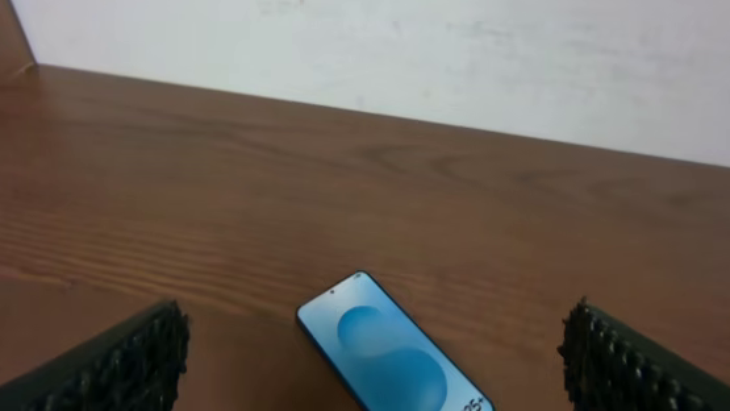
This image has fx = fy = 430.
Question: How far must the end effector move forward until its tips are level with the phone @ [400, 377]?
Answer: 144 millimeters.

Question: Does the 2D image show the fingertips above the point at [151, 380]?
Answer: Yes.

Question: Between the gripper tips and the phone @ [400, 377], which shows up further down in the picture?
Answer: The phone @ [400, 377].

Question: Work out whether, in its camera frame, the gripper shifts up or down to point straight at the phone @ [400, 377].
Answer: Down.

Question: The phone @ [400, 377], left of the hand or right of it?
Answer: Right.

